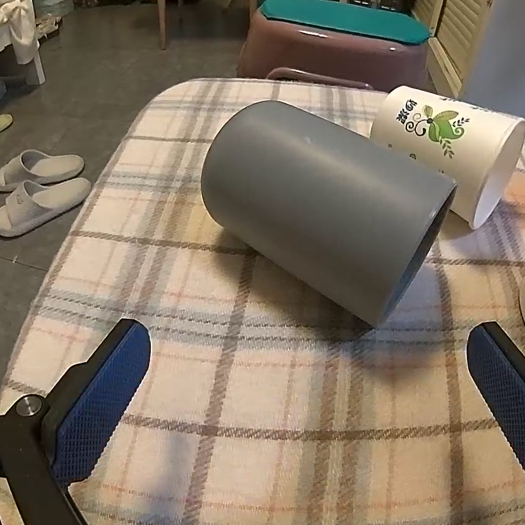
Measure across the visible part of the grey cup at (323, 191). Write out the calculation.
Real size ≈ 6.4 cm
Endpoints: (279, 266), (358, 134)
Size in the image = √((358 − 279)² + (266 − 134)²) = 154 px
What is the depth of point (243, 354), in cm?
15.6
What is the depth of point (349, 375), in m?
0.153
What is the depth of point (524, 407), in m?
0.072
